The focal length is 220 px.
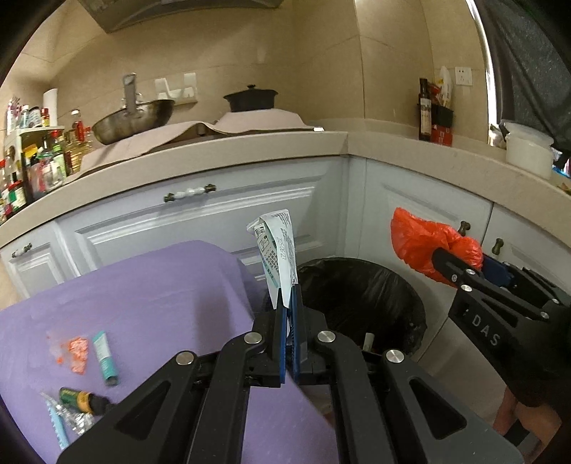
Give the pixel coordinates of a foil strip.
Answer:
(59,421)

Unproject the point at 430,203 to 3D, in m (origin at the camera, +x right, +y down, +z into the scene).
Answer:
(0.274, -0.070, 0.356)

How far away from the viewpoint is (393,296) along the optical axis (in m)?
0.373

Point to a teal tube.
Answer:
[104,353]

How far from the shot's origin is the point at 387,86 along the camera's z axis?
1.808 feet

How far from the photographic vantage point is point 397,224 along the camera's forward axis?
0.532 feet

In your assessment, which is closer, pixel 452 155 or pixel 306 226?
pixel 452 155

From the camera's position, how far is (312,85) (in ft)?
2.539

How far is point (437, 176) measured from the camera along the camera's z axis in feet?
1.000

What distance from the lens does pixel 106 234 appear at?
390 millimetres

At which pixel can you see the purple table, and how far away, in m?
(143, 293), 0.255 m

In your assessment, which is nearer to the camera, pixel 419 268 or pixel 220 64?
pixel 419 268

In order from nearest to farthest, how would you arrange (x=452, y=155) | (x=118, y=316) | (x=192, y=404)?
(x=192, y=404) < (x=118, y=316) < (x=452, y=155)

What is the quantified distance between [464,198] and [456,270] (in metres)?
0.264

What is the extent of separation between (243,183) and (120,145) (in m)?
0.401

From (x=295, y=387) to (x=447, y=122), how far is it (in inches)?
36.93

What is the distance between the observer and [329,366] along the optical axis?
6.8 centimetres

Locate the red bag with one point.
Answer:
(421, 243)

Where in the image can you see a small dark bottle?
(80,396)

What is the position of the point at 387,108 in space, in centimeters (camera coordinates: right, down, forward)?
(33.5, -44.8, 59.1)

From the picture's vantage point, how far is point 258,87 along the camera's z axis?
83.0 cm

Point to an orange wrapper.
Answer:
(75, 353)

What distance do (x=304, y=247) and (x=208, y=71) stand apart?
2.874ft
